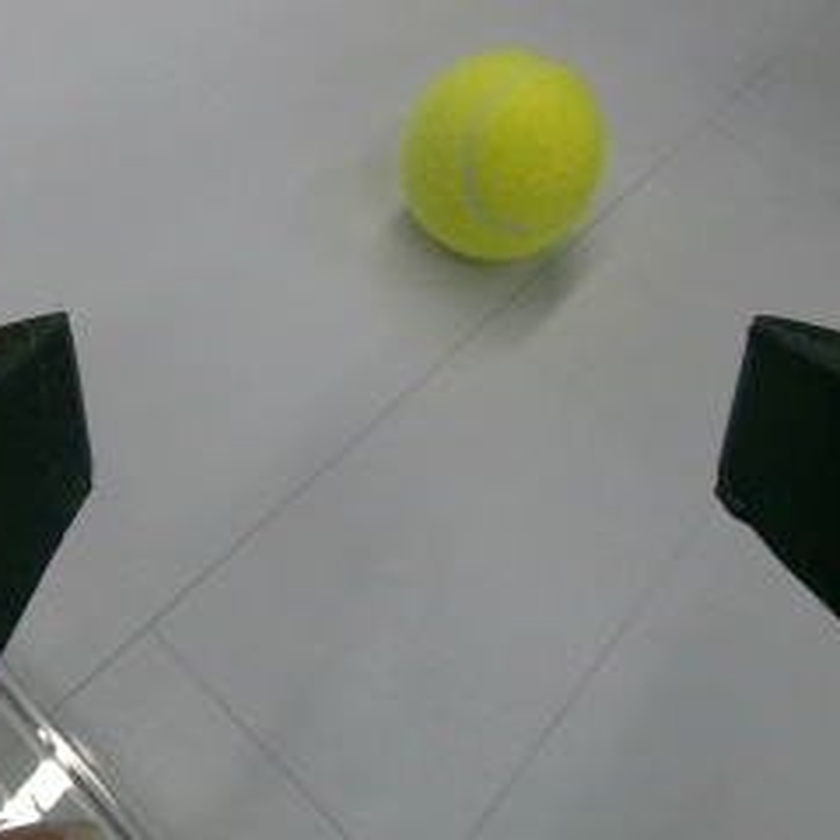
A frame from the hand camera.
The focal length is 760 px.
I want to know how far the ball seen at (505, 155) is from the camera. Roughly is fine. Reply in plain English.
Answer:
It's about 22 centimeters away.
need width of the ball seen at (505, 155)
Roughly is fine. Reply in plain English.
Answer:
That'd be about 6 centimeters.
